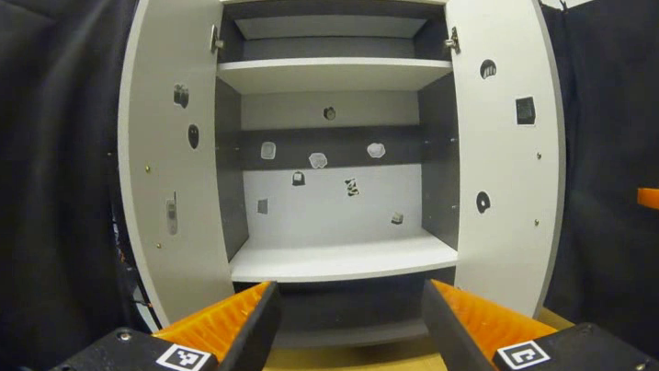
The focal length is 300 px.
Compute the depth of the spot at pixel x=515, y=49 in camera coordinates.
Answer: 0.301 m
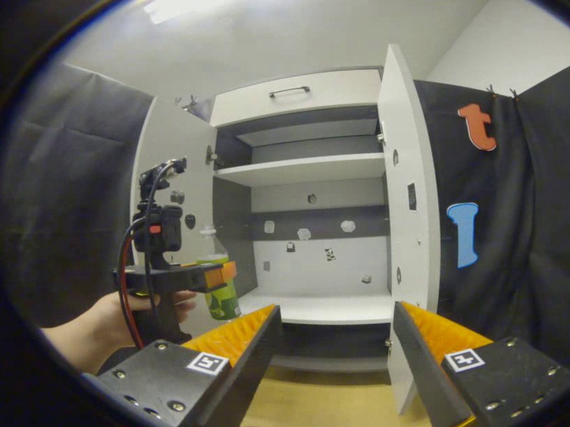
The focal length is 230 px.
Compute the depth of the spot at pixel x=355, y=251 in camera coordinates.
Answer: 0.773 m
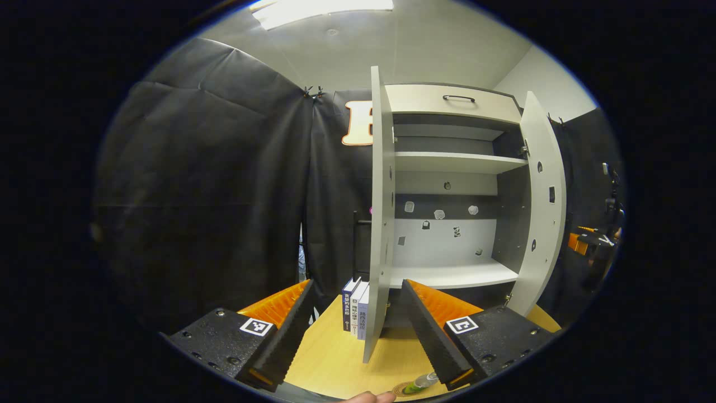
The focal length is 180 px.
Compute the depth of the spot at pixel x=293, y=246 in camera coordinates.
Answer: 0.749 m
